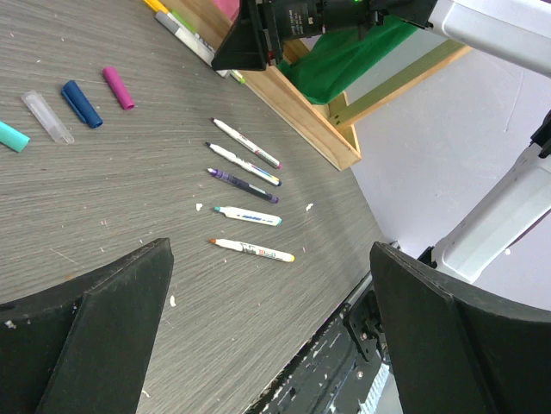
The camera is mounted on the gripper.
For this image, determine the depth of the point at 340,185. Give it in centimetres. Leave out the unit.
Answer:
69.5
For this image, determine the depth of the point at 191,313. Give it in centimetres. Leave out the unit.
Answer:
29.4
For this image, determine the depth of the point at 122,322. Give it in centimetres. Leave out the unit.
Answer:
10.0
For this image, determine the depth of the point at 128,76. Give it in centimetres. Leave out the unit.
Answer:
35.3
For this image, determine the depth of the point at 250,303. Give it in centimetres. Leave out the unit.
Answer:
35.5
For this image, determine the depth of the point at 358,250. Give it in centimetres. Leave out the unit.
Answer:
63.1
